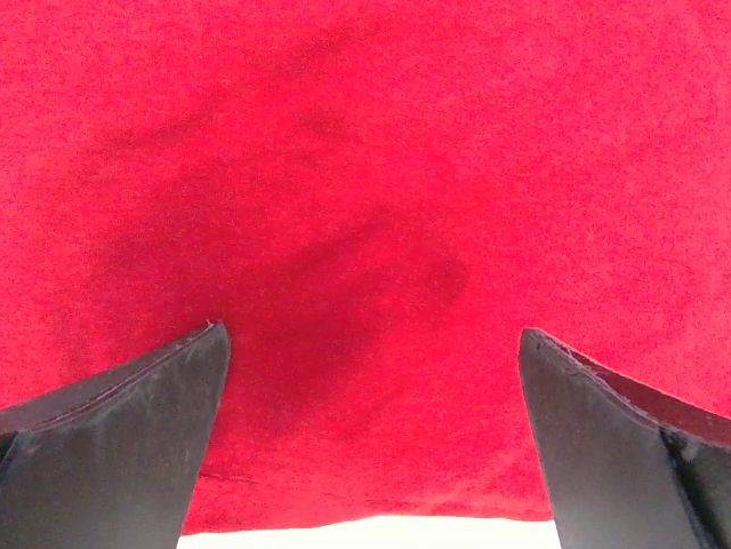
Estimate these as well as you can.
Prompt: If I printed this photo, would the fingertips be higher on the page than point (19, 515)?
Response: yes

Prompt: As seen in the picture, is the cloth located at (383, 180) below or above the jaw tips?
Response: above

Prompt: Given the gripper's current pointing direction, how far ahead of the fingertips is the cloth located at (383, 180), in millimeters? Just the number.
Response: 39

